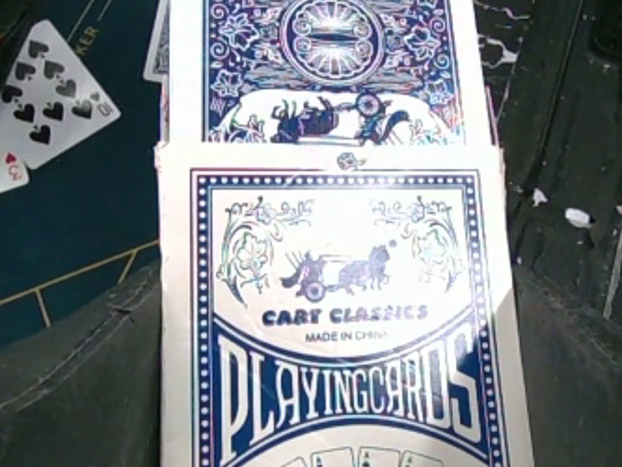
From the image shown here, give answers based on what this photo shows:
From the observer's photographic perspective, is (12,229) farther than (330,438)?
Yes

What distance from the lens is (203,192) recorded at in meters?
0.13

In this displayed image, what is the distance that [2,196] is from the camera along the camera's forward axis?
441mm

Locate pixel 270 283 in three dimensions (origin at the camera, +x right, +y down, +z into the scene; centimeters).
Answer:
(-0.7, 0.9, 13.0)

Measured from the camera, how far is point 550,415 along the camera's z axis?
114 millimetres

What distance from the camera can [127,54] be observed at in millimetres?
475

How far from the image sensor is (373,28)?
0.15 m

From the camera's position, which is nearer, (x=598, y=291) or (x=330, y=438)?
(x=330, y=438)

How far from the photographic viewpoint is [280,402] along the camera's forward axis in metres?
0.08

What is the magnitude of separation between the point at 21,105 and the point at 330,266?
1.261 feet

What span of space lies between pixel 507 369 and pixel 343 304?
0.104ft

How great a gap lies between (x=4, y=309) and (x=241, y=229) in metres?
0.33

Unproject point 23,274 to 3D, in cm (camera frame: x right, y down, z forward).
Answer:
(-16.4, 2.3, 42.8)

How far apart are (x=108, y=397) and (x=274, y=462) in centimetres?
3.1

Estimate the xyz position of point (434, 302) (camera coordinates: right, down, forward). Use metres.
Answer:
(0.023, 0.012, 0.132)

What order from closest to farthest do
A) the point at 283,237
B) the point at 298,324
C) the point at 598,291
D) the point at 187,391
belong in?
the point at 187,391
the point at 298,324
the point at 283,237
the point at 598,291

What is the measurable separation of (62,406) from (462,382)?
0.04 metres

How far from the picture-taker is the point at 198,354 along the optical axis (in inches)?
4.91

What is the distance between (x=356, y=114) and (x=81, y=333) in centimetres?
6.8

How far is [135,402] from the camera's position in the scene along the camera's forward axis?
107 mm

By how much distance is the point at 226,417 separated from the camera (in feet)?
0.25

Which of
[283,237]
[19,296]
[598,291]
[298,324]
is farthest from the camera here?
[598,291]

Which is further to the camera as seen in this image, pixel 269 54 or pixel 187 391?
pixel 269 54
